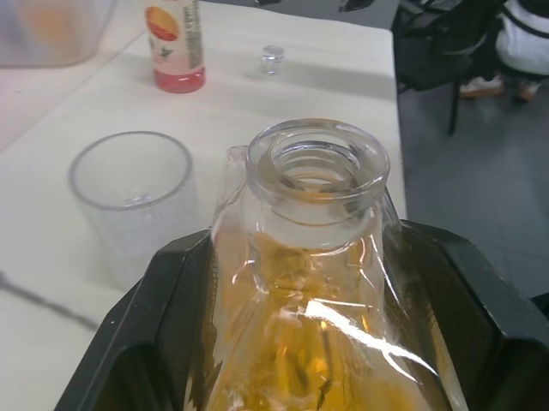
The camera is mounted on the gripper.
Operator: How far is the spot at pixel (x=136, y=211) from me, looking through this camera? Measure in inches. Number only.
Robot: 6.8
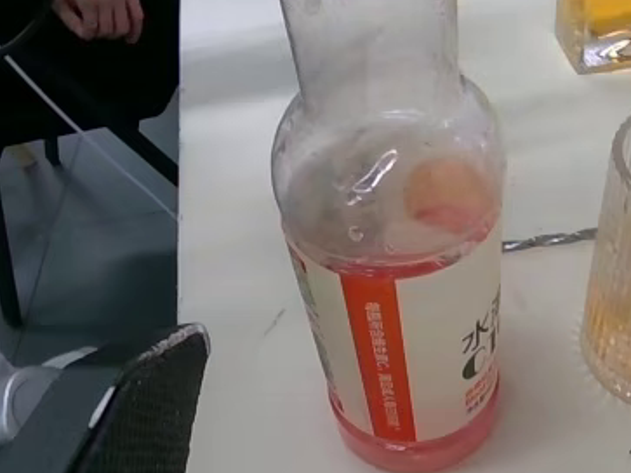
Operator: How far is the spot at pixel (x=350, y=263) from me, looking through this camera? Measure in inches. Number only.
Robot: 6.6
